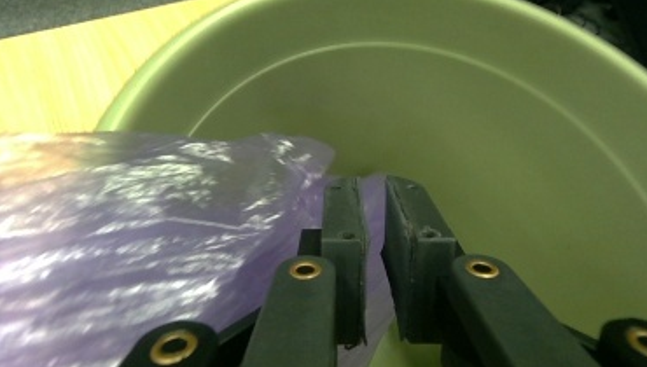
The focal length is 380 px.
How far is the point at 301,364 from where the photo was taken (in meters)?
0.049

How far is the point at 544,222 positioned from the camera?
0.616ft

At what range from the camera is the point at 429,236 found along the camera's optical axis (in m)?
0.076

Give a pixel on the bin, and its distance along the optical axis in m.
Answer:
(535, 144), 0.183 m

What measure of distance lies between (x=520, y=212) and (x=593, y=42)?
87mm

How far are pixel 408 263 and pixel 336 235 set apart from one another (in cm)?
1.5

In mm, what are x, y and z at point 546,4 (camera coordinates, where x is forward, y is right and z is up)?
(1464, 891, 717)

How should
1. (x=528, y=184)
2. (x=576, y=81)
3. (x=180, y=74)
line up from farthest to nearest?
(x=528, y=184), (x=576, y=81), (x=180, y=74)

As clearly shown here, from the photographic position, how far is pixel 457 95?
0.192m

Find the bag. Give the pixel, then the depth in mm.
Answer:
(100,250), 84 mm

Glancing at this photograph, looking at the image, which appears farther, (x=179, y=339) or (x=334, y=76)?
(x=334, y=76)

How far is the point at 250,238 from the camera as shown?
96 millimetres

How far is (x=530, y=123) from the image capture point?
0.181 metres

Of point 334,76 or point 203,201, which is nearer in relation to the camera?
point 203,201

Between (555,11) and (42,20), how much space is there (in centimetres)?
186.3

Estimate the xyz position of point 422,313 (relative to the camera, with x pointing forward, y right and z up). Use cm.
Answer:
(7.5, 2.0, -2.6)

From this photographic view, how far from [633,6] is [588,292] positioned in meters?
1.795

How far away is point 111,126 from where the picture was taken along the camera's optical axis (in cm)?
8.7

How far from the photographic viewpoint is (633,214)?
15.4cm
